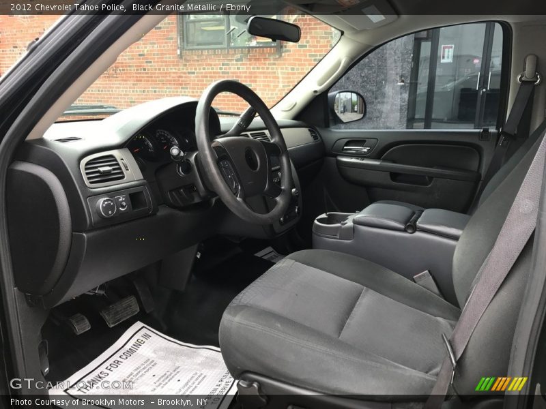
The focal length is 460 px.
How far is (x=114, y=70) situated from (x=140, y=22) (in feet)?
1.59

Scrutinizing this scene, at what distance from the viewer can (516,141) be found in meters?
2.06

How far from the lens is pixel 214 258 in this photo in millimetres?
2395

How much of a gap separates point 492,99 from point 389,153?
0.62 metres

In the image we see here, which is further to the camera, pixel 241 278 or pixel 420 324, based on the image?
pixel 241 278

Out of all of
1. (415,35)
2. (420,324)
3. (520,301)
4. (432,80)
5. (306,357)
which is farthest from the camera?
(432,80)

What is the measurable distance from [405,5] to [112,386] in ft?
6.45

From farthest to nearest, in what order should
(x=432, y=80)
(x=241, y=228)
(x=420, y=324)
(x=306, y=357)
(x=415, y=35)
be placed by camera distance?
(x=432, y=80)
(x=415, y=35)
(x=241, y=228)
(x=420, y=324)
(x=306, y=357)

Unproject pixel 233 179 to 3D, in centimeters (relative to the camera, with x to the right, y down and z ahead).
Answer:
(-14, -8, 155)

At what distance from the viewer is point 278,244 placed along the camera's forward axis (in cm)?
262

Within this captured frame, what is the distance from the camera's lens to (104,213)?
1.34 meters

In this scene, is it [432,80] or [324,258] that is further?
[432,80]

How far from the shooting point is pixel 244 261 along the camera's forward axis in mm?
2443

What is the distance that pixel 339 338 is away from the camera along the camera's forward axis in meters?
1.18

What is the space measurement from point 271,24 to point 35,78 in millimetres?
1234

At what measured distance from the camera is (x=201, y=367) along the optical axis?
1.71 m

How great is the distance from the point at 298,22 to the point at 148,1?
1580mm

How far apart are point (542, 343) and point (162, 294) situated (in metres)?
1.63

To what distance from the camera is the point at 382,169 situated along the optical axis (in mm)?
2555

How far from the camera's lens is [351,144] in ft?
8.98

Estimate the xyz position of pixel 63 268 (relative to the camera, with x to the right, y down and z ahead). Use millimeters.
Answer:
(-613, 188, 1331)

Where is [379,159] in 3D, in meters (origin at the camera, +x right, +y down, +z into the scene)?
(0.61, -0.26, 2.62)

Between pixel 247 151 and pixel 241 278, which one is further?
pixel 241 278
